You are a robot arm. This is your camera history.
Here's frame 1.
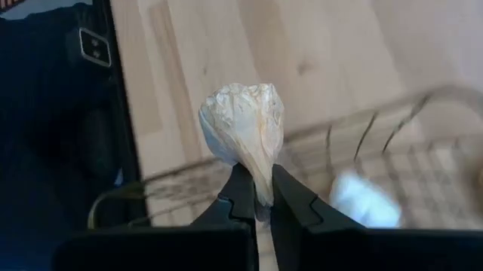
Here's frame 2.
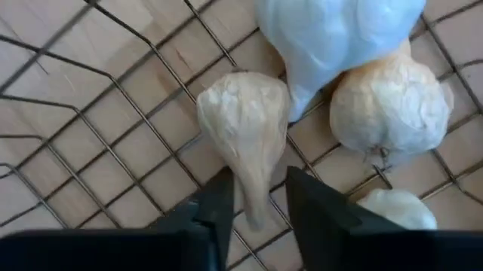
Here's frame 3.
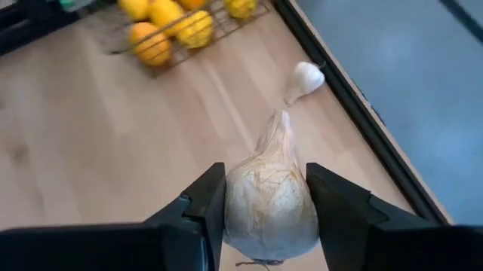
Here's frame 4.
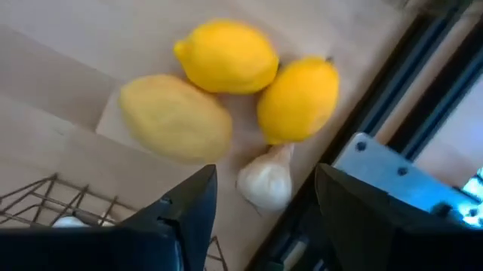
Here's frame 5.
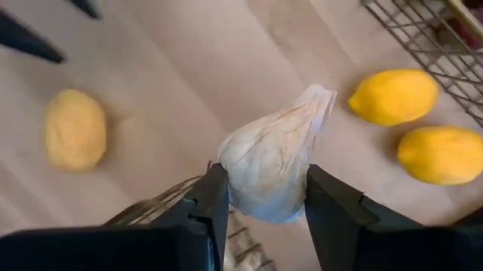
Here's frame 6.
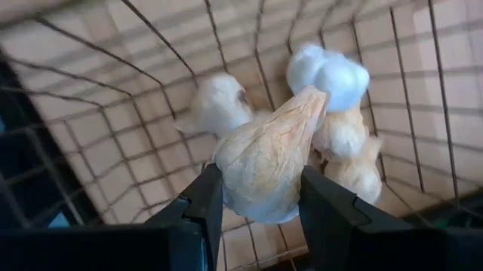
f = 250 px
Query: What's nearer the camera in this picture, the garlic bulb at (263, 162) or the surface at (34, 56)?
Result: It looks like the garlic bulb at (263, 162) is nearer.
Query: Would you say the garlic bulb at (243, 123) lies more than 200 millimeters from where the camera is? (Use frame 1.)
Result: No.
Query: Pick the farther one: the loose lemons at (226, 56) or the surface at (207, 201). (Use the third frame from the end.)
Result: The loose lemons at (226, 56) is further.
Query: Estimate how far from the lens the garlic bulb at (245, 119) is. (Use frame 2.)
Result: Maybe 90 millimeters.
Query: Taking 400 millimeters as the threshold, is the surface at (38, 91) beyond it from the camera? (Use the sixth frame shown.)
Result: No.
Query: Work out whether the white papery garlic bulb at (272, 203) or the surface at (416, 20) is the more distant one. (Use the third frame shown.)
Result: The farther one is the surface at (416, 20).
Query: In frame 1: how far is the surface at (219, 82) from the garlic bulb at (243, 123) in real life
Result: 224 millimeters or so.
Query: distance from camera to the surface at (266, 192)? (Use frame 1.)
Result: Roughly 89 millimeters.
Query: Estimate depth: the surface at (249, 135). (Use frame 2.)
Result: Maybe 93 millimeters.
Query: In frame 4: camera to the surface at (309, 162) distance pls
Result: Roughly 227 millimeters from the viewpoint.
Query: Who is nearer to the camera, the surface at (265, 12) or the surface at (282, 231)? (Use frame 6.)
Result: The nearer one is the surface at (265, 12).
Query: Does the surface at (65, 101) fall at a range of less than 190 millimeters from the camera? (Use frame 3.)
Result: No.
